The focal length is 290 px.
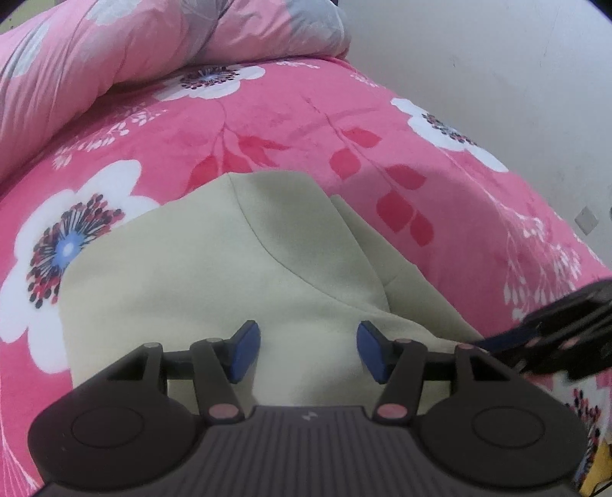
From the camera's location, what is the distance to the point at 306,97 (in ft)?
1.256

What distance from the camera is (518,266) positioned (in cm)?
23.9

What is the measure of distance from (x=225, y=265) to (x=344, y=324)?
8.1 centimetres

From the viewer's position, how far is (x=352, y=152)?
1.036 feet

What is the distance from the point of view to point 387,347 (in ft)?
0.373

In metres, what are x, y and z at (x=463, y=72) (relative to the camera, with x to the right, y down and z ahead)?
(0.506, -0.633, 0.664)

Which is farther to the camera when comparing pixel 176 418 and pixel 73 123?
pixel 73 123

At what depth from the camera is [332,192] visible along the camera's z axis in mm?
277

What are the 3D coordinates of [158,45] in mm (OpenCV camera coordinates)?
(-224, -347, 304)

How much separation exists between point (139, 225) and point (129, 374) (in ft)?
0.464

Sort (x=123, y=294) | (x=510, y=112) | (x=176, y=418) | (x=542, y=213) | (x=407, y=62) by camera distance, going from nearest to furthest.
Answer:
(x=176, y=418) → (x=123, y=294) → (x=542, y=213) → (x=510, y=112) → (x=407, y=62)

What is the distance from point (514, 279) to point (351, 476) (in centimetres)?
27.0

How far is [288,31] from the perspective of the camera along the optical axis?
422 mm

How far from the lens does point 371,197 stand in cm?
27.9

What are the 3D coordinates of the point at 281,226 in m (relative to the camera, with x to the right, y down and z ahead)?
(-0.015, -0.030, 0.191)

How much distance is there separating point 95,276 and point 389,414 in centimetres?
19.7

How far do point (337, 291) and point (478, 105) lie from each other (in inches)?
36.10

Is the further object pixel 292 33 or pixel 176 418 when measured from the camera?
pixel 292 33

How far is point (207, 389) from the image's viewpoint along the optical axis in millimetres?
74

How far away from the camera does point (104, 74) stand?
0.275 m

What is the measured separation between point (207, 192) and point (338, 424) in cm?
17.9

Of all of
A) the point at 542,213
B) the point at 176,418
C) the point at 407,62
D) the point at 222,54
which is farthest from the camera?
the point at 407,62

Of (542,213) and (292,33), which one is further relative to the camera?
(292,33)
